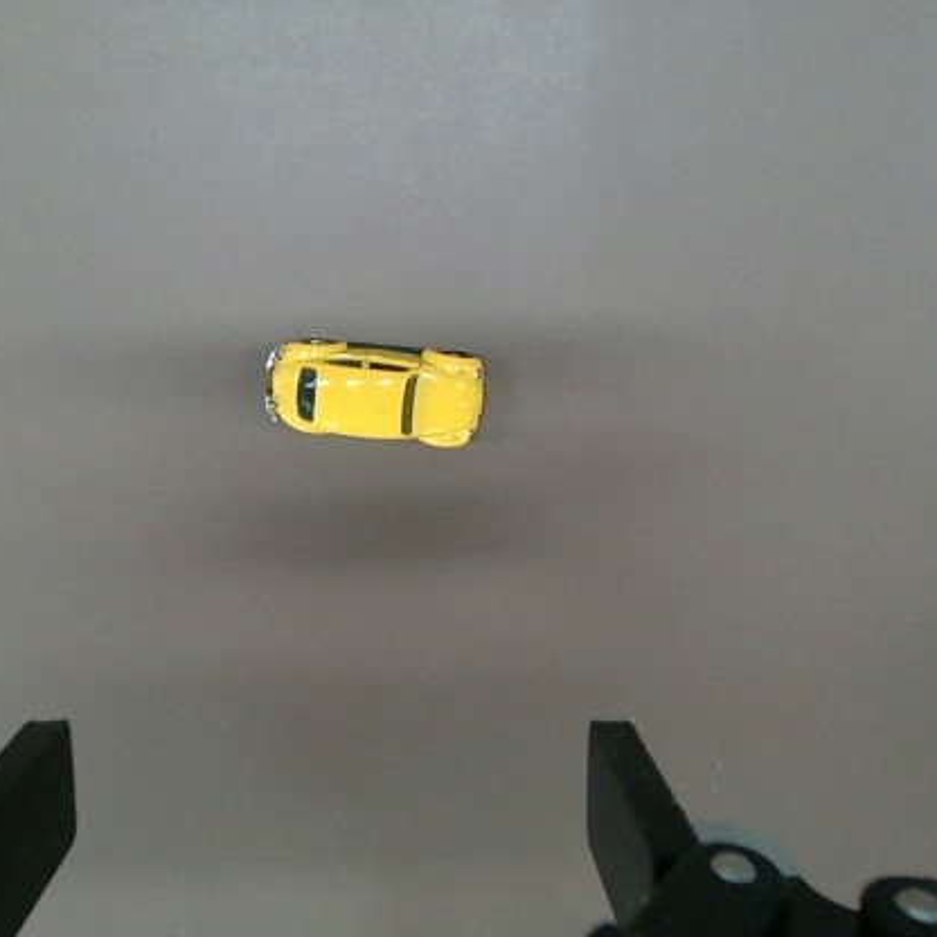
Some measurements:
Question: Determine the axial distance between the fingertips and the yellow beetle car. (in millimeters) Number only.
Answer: 259

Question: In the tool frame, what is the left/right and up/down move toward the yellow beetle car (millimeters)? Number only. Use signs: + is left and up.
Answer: 19, 49

